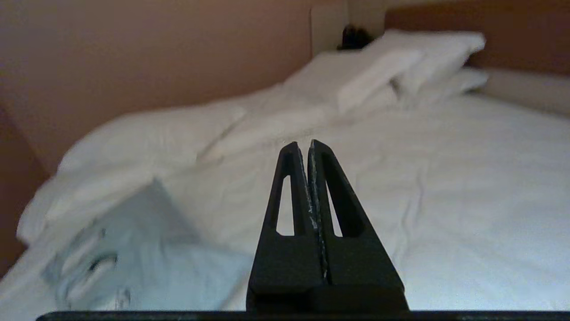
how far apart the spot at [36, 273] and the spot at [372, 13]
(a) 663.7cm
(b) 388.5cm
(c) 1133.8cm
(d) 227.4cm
d
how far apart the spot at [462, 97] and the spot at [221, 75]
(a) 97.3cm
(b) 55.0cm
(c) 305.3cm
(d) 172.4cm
d
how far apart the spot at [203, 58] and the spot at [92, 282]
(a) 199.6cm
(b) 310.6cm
a
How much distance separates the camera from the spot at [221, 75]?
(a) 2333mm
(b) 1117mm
a
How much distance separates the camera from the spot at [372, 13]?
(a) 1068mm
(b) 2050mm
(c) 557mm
b
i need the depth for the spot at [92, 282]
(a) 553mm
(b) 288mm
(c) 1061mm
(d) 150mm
a
